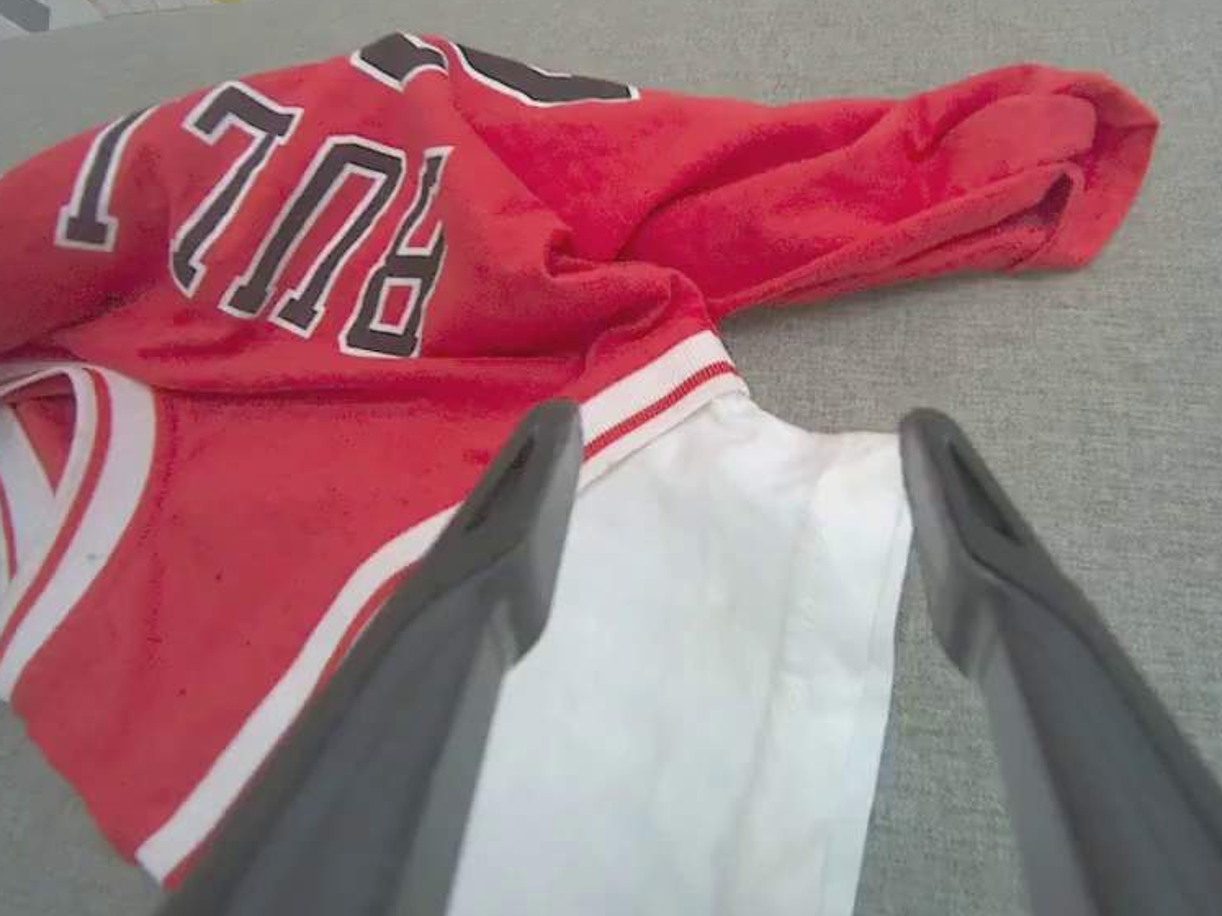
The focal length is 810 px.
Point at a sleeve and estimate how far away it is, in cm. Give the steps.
Position in the image: (800, 203)
Edges: (521, 178), (1130, 200)
Size in pixels = sqrt((1130 - 521)^2 + (200 - 178)^2) = 609 px
True size ≈ 15.9 cm
Depth = focal length * true size / size in pixels = 810 * 15.9 / 609 = 21.1 cm
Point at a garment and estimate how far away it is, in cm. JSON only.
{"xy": [241, 318], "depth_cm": 21.8}
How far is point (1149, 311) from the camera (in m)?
0.194
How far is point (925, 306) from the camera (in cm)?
20.5
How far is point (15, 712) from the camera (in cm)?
18.8
